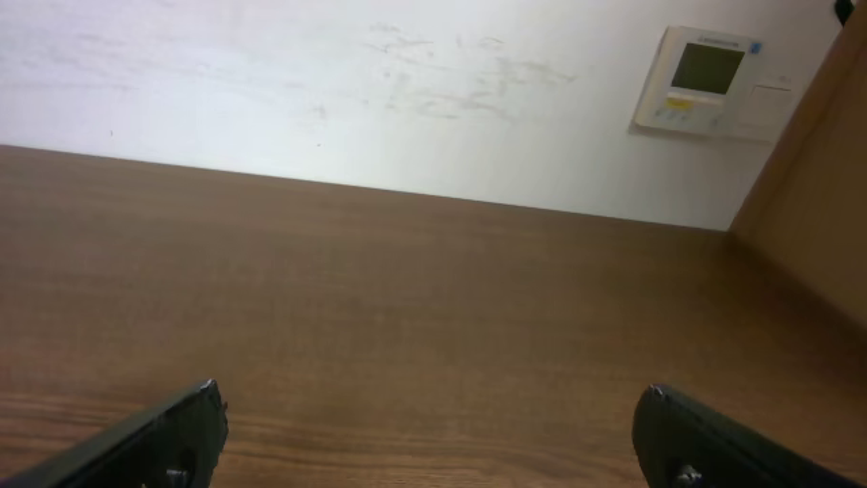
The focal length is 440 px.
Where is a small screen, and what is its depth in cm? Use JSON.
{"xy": [705, 82], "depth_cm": 58.9}
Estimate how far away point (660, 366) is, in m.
0.384
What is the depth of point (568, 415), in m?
0.320
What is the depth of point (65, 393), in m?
0.273
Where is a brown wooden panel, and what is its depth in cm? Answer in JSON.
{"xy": [813, 204], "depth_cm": 58.7}
